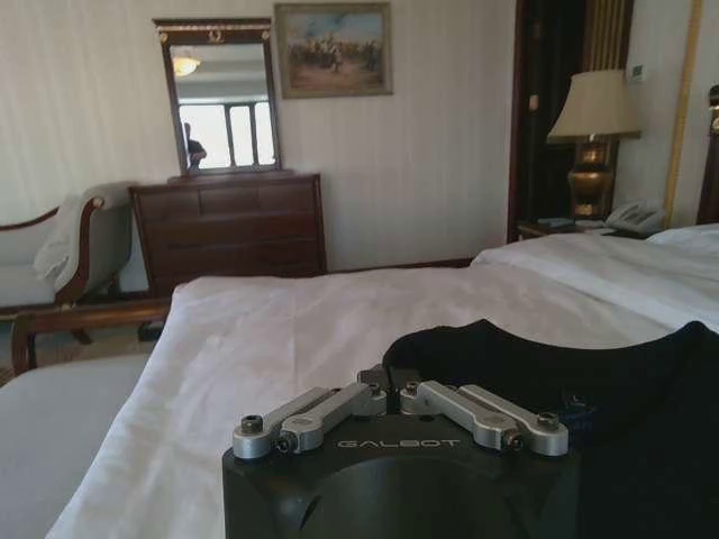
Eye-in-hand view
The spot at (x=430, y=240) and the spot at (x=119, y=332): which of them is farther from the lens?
In terms of distance to the camera, between the spot at (x=430, y=240) and the spot at (x=119, y=332) the larger belongs to the spot at (x=430, y=240).
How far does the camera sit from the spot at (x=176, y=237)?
Relative to the camera, the spot at (x=176, y=237) sits at a depth of 269 cm.
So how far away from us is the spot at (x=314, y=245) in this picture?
The spot at (x=314, y=245) sits 286 cm from the camera.
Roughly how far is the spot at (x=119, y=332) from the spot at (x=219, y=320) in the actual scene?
A straight line from the spot at (x=119, y=332) to the spot at (x=219, y=320) would be 197 cm long.
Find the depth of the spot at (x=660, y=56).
The depth of the spot at (x=660, y=56) is 201 cm.
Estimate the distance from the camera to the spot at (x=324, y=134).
Measured from the camera, the spot at (x=324, y=134) is 314 cm away.
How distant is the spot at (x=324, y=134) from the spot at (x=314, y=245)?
The segment joining the spot at (x=314, y=245) and the spot at (x=324, y=134) has a length of 85 cm.
